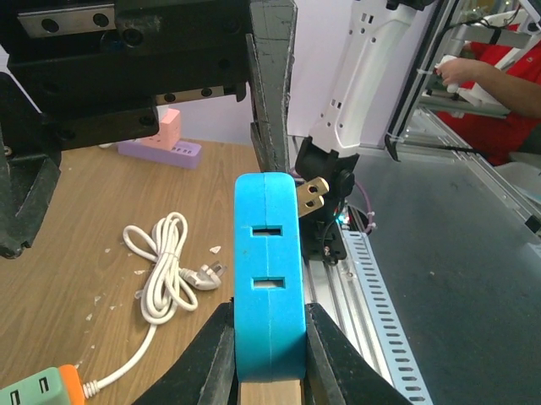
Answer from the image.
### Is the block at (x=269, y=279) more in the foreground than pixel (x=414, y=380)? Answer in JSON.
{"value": true}

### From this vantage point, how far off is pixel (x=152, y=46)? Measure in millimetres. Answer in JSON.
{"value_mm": 138}

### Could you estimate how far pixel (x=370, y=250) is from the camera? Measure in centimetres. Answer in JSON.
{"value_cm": 54.5}

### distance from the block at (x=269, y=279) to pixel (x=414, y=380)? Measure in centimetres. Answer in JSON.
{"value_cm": 39.4}

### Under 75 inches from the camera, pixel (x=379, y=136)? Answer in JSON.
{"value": true}

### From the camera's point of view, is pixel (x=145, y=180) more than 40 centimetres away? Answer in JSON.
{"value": true}

